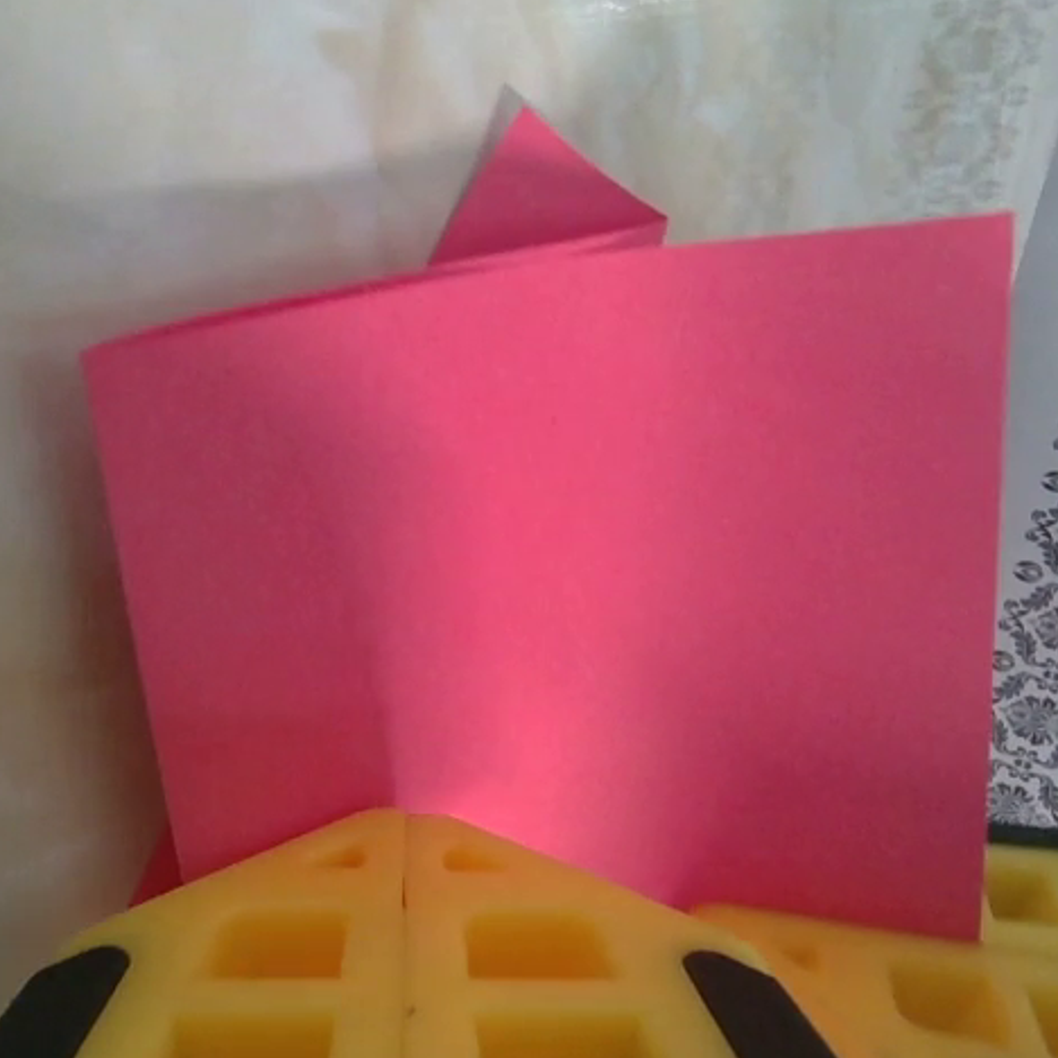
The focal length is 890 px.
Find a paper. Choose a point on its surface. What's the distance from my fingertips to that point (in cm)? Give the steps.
Where the fingertips would meet: pixel (406, 857), depth: about 9.4 cm
Paper: pixel (557, 552), depth: about 8.5 cm
Ahead = object depth - fingertip depth = 8.5 - 9.4 = -0.9 cm
Right of the fingertips: about 1.4 cm
Down from the fingertips: about -3.2 cm
Total distance = sqrt(ahead^2 + right^2 + down^2) = sqrt((-0.9)^2 + 1.4^2 + (-3.2)^2) = 3.6 cm
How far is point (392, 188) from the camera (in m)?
0.09
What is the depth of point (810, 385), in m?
0.08
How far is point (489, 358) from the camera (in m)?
0.08
